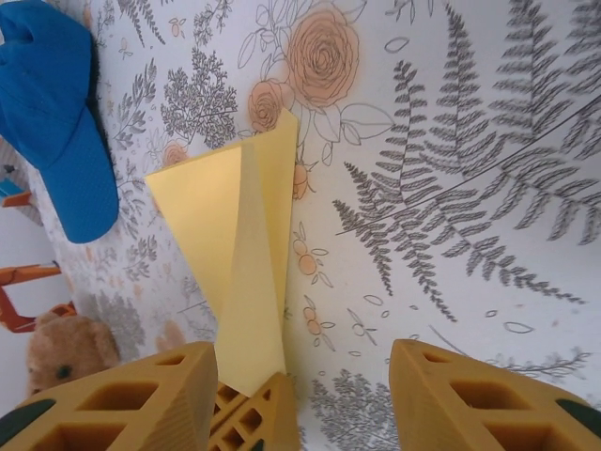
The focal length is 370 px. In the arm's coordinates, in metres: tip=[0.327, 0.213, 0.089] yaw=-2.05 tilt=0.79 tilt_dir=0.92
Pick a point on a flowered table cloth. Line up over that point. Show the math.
Flowered table cloth: at (447, 209)
Spot straight below the gripper: (439, 266)
Offset right in the picture: about 0.001 m
Offset up in the picture: about 0.023 m
Picture right, in the arm's axes = (cos(yaw), sin(yaw)) = (cos(-2.05), sin(-2.05)) = (-0.461, -0.887)
Picture up, in the arm's axes = (-sin(yaw), cos(yaw)) = (0.887, -0.461)
Move = offset right * picture right + offset up * picture up = 0.001 * (-0.461, -0.887) + 0.023 * (0.887, -0.461) = (0.020, -0.011) m
New position = tip + move = (0.327, 0.213) + (0.020, -0.011) = (0.347, 0.202) m
Length of the move = sqrt(0.020^2 + (-0.011)^2) = 0.023 m
Lined up to begin with (within 0.02 m)? 0.023 >= 0.02, so no
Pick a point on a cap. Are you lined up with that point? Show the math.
Cap: at (47, 119)
Spot straight below the gripper: (439, 266)
Offset right in the picture: about -0.324 m
Offset up in the picture: about 0.046 m
Picture right, in the arm's axes = (cos(yaw), sin(yaw)) = (cos(-2.05), sin(-2.05)) = (-0.461, -0.887)
Picture up, in the arm's axes = (-sin(yaw), cos(yaw)) = (0.887, -0.461)
Move = offset right * picture right + offset up * picture up = -0.324 * (-0.461, -0.887) + 0.046 * (0.887, -0.461) = (0.190, 0.266) m
New position = tip + move = (0.327, 0.213) + (0.190, 0.266) = (0.517, 0.479) m
Length of the move = sqrt(0.190^2 + 0.266^2) = 0.327 m
Lined up (within 0.02 m)? 0.327 >= 0.02, so no
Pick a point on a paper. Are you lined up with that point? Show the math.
Paper: at (223, 201)
Spot straight below the gripper: (439, 266)
Offset right in the picture: about -0.112 m
Offset up in the picture: about 0.009 m
Picture right, in the arm's axes = (cos(yaw), sin(yaw)) = (cos(-2.05), sin(-2.05)) = (-0.461, -0.887)
Picture up, in the arm's axes = (-sin(yaw), cos(yaw)) = (0.887, -0.461)
Move = offset right * picture right + offset up * picture up = -0.112 * (-0.461, -0.887) + 0.009 * (0.887, -0.461) = (0.060, 0.095) m
New position = tip + move = (0.327, 0.213) + (0.060, 0.095) = (0.387, 0.308) m
Length of the move = sqrt(0.060^2 + 0.095^2) = 0.112 m
Lined up (within 0.02 m)? 0.112 >= 0.02, so no
